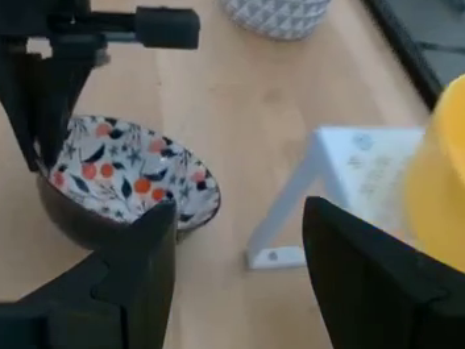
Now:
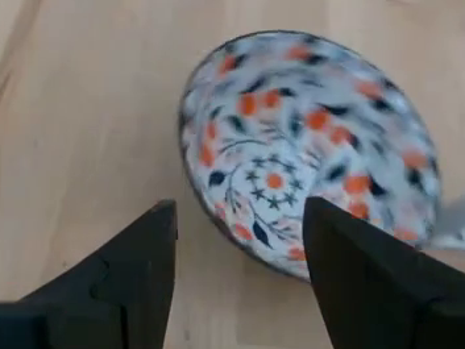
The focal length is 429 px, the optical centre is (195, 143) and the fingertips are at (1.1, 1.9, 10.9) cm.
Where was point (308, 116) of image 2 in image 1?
[135, 183]
